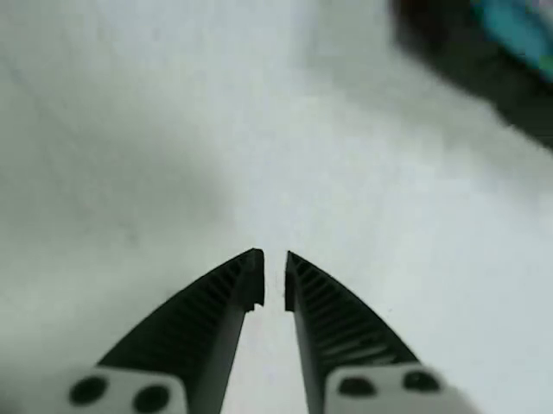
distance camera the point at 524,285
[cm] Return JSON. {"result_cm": 18.5}
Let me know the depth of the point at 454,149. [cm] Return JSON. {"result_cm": 17.3}
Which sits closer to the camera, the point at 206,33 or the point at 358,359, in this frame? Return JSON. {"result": "point at 358,359"}
